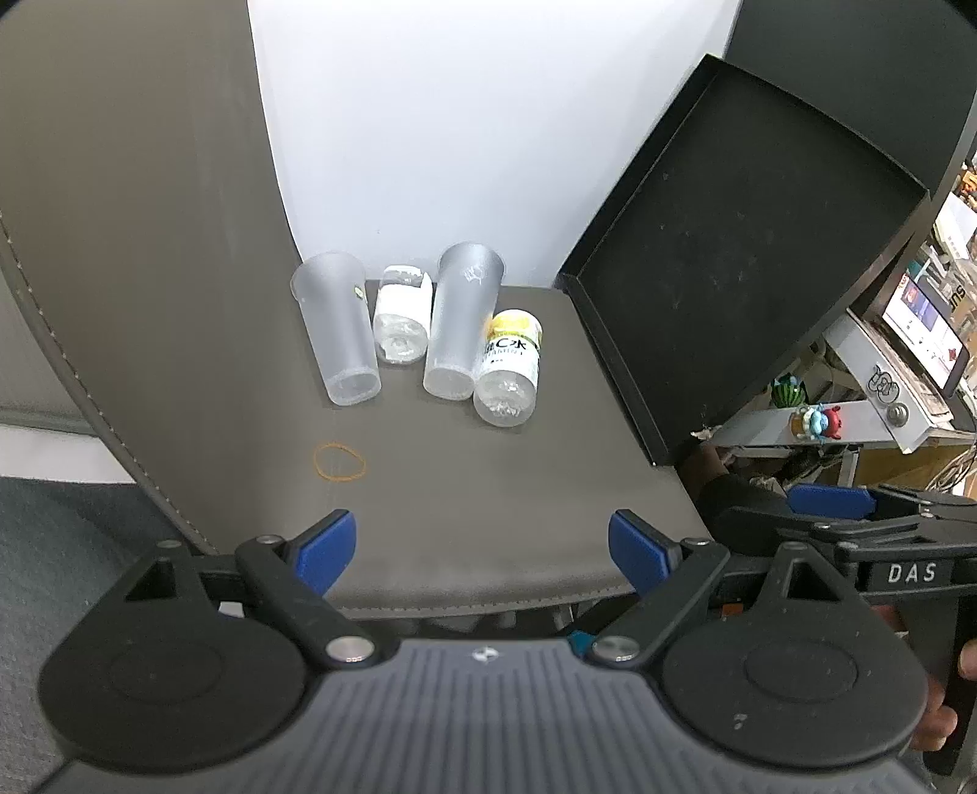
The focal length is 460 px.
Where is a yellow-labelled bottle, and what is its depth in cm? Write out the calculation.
Pixel: (510, 367)
Opposite edges: (480, 364), (539, 373)
Size in the image = √((539 - 480)² + (373 - 364)²) = 60 px
True size ≈ 5.8 cm
Distance from the camera = focal length × true size / size in the image = 460 × 5.8 / 60 = 44.5 cm
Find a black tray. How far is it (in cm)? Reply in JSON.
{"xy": [733, 269], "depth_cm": 43.0}
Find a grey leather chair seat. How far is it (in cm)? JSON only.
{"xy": [489, 489], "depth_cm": 41.7}
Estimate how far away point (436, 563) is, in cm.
35.8
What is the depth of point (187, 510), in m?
0.204
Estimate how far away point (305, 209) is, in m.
0.499
